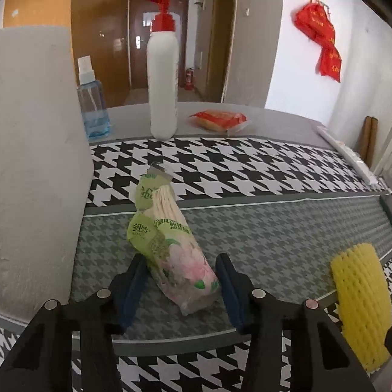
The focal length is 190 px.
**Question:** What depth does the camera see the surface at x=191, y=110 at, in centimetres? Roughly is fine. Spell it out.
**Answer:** Thirty-two centimetres

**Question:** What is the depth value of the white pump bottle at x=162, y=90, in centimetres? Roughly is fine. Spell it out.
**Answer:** Nineteen centimetres

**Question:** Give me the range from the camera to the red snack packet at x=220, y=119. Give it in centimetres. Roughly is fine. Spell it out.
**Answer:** Twenty-six centimetres

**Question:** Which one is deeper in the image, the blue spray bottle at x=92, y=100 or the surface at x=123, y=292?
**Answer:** The blue spray bottle at x=92, y=100

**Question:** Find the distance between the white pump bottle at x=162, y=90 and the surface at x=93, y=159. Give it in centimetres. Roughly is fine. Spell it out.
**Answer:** Twelve centimetres

